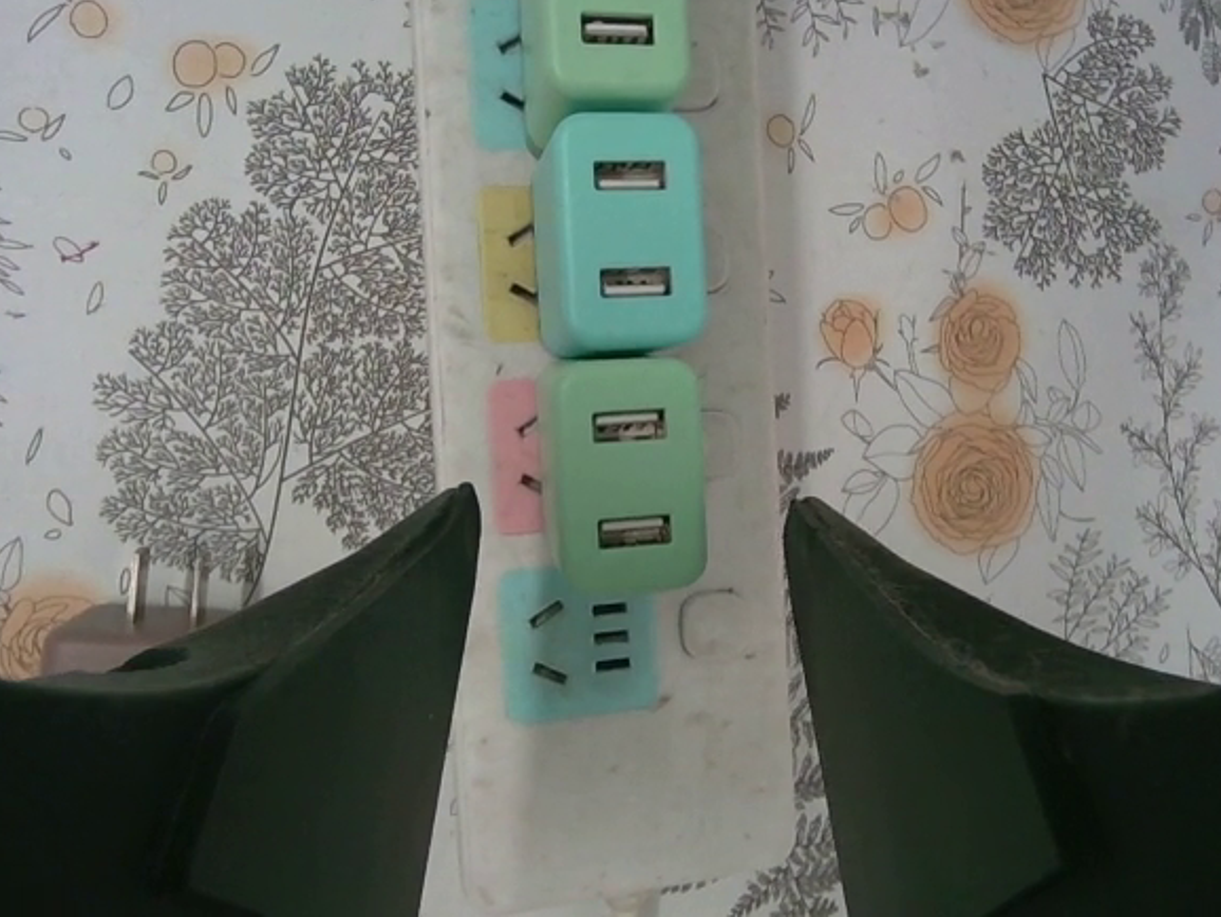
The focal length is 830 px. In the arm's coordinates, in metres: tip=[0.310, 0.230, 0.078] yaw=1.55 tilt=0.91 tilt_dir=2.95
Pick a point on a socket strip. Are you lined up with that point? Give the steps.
Socket strip: at (670, 795)
Where the gripper would land if lowered vertically: (630, 513)
Gap right in the picture ≈ 0.018 m
Gap up in the picture ≈ -0.069 m
Picture right, in the arm's axes = (cos(yaw), sin(yaw)) = (cos(1.55), sin(1.55)) = (0.021, 1.000)
Picture up, in the arm's axes = (-sin(yaw), cos(yaw)) = (-1.000, 0.021)
Move = gap right × picture right + gap up × picture up = 0.018 × (0.021, 1.000) + (-0.069) × (-1.000, 0.021) = (0.069, 0.017) m
Goal = tip + move = (0.310, 0.230) + (0.069, 0.017) = (0.379, 0.247) m
Distance to move = √(0.069² + 0.017²) = 0.071 m
Lined up (within 0.02 m)? 0.071 ≥ 0.02, so no
